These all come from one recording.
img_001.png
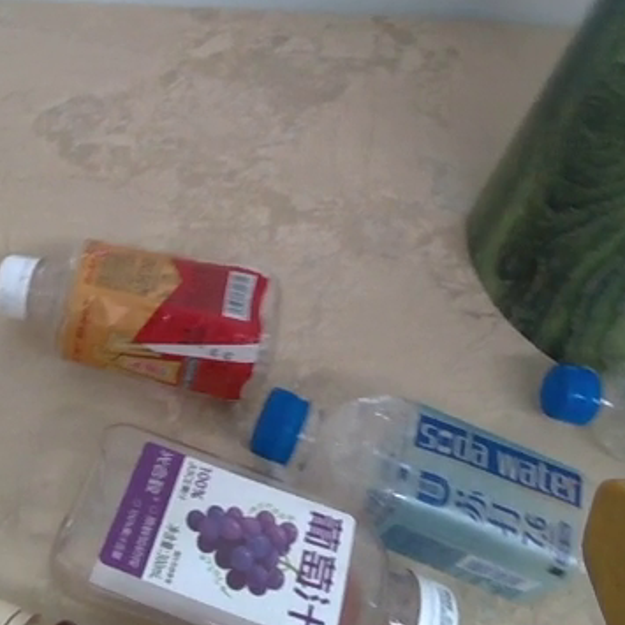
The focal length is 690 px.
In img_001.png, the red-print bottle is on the left.
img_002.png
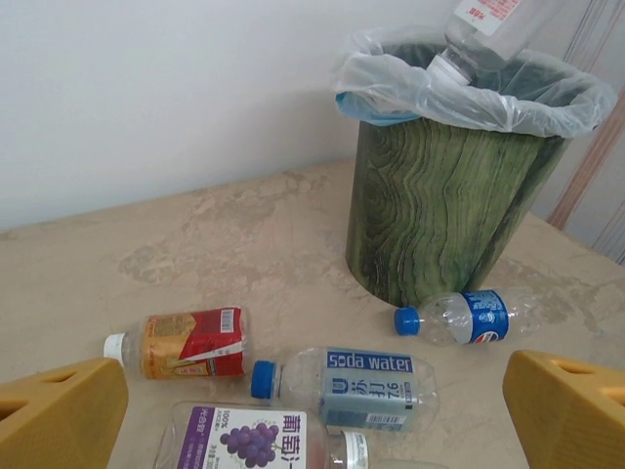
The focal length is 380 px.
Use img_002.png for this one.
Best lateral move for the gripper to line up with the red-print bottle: left.
